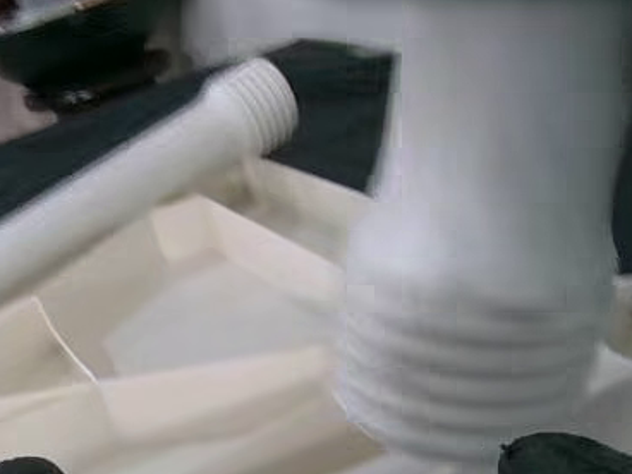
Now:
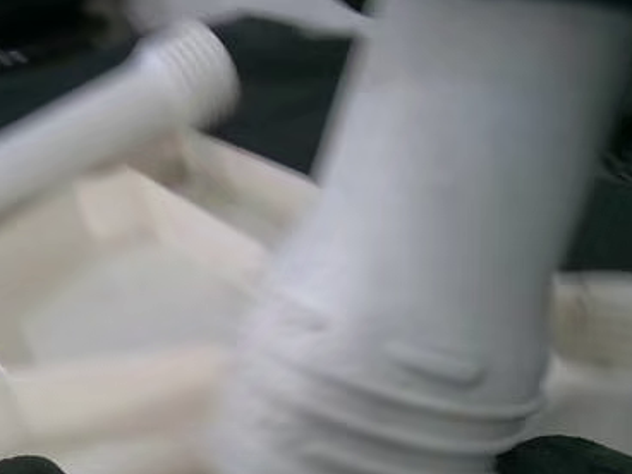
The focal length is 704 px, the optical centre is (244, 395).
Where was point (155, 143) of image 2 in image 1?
[222, 171]
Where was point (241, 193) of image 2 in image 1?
[304, 212]
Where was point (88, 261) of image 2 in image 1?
[164, 282]
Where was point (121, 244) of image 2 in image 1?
[193, 265]
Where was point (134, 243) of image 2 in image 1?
[206, 263]
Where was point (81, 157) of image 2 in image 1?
[155, 186]
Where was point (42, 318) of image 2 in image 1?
[125, 335]
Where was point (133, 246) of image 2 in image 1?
[205, 266]
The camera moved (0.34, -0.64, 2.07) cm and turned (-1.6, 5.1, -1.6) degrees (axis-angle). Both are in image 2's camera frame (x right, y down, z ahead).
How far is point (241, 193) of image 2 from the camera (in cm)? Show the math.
Match in image 1: (304, 212)
Lens distortion: small
Corrected for the turn = (304, 212) rotated by (1.6, -5.1, 1.6) degrees = (247, 192)
Shift in x = 247 − 241 = 6 px, too small to triangulate
Depth by eye ≈ 37.0 cm
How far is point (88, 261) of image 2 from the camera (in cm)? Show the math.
Match in image 1: (164, 282)
Lens distortion: small
Corrected for the turn = (164, 282) rotated by (1.6, -5.1, 1.6) degrees = (103, 257)
Shift in x = 103 − 88 = 15 px
Pixels from centre = 103 − 244 = -141 px
Depth = (focal length × move right − pixels from centre × move ahead) / shift = (704 × 0.34 − (-141) × 2.07) / 15 = (239.36 − (-291.87)) / 15 = 531.23 / 15 = 35.4 cm
